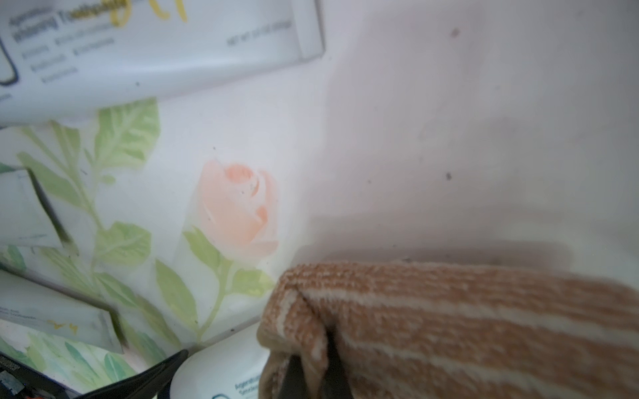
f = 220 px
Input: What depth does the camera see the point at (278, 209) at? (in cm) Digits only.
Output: 9.6
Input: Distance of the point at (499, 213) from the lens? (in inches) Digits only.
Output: 2.8
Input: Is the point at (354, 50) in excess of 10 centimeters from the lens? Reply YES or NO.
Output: NO
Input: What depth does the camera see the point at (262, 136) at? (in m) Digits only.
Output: 0.085
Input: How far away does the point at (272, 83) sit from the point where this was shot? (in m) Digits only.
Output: 0.077
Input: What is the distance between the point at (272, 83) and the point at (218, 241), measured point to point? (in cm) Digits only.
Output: 7.5
